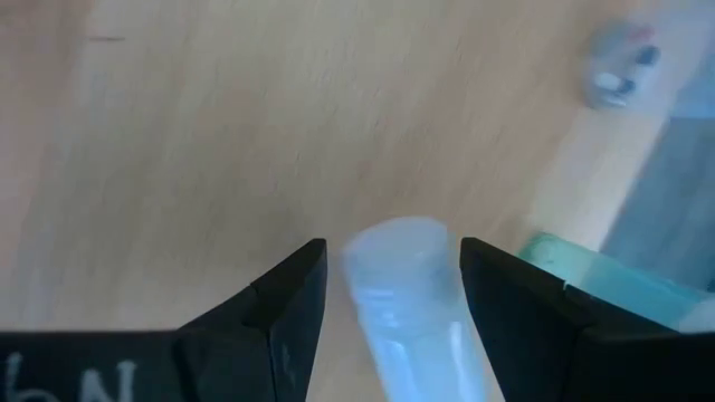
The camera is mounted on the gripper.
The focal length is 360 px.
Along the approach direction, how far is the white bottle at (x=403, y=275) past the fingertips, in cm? 1.1 centimeters
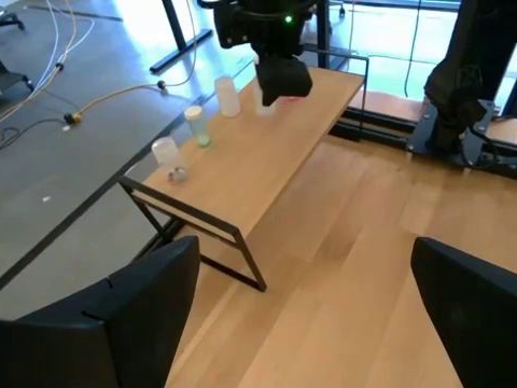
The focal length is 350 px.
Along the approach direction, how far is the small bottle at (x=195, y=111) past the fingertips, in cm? 42.8 centimeters
